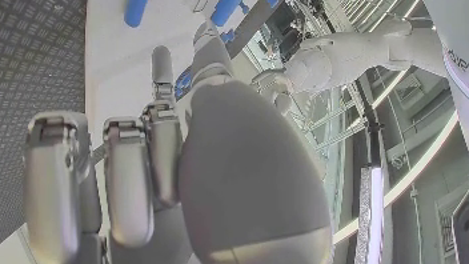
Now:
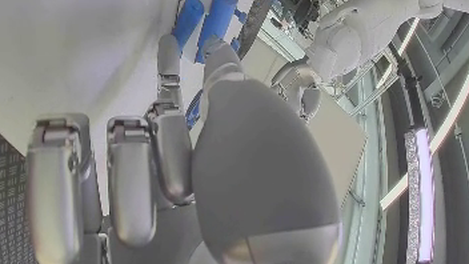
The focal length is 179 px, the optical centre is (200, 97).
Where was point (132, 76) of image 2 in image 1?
[170, 2]
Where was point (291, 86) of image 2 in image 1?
[268, 87]
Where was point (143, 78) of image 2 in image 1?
[173, 10]
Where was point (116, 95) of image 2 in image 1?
[156, 9]
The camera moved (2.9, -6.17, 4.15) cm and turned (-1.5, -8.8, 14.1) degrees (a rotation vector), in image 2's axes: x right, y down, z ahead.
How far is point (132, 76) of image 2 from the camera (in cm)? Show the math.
Same point in image 1: (170, 2)
Lens distortion: too large to triangulate
Depth by eye ~ 13.0 cm
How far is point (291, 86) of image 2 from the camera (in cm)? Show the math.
Same point in image 1: (268, 87)
Lens distortion: too large to triangulate
Depth by eye ~ 36.0 cm
